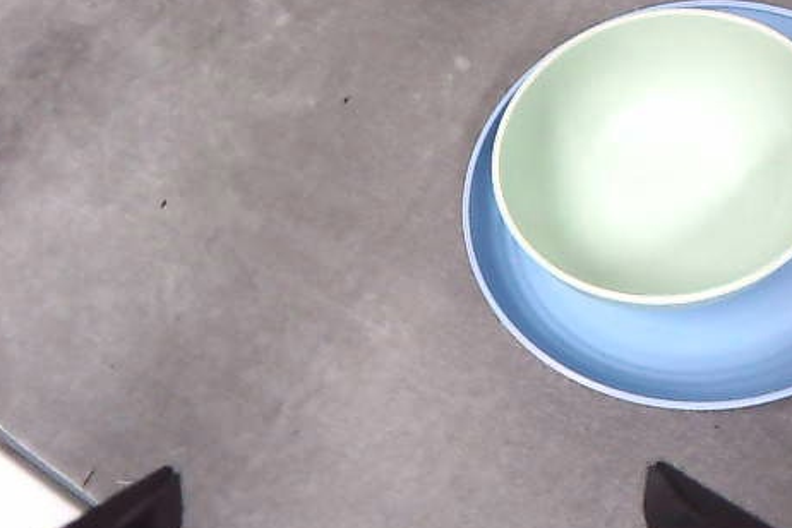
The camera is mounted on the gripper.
**Question:** After spinning the image a half circle, would the blue plate at [760, 345] lie left or right of centre?
**Answer:** left

**Question:** To blur out the green bowl at [671, 148] for privacy, which half of the image can stay sharp, right or left?
**Answer:** left

**Question:** Compared with the right side of the image, does the left side show less or more of the blue plate at [760, 345]?
**Answer:** less

